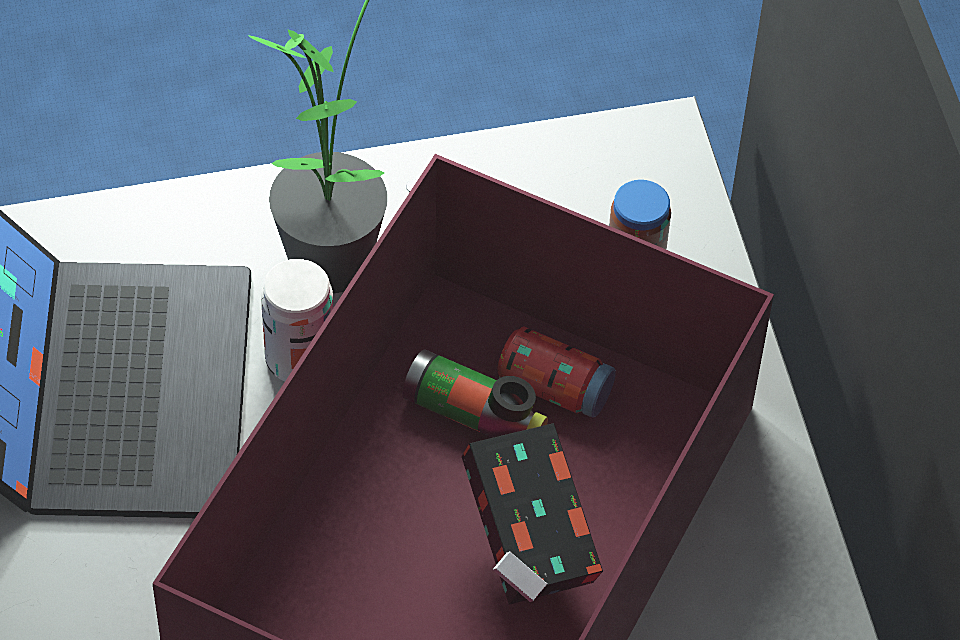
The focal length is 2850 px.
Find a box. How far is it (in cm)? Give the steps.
Position in the image: (532, 508)
Edge pixels: (505, 435), (557, 591)
Apparent span = √((557 - 505)² + (591 - 435)²) = 164 px
Actual span ≈ 17.2 cm
Distance from the camera = focal length · actual span / apparent span = 2850 · 17.2 / 164 = 298.9 cm
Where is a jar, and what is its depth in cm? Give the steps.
Position in the image: (557, 371)
Edge pixels: (503, 349), (608, 394)
Apparent span = √((608 - 503)² + (394 - 349)²) = 114 px
Actual span ≈ 12.6 cm
Distance from the camera = focal length · actual span / apparent span = 2850 · 12.6 / 114 = 315.0 cm
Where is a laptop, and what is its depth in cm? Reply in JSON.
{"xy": [117, 381], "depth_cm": 315.7}
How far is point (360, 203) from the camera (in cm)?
317.3
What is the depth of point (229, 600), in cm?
301.6
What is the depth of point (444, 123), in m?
4.214
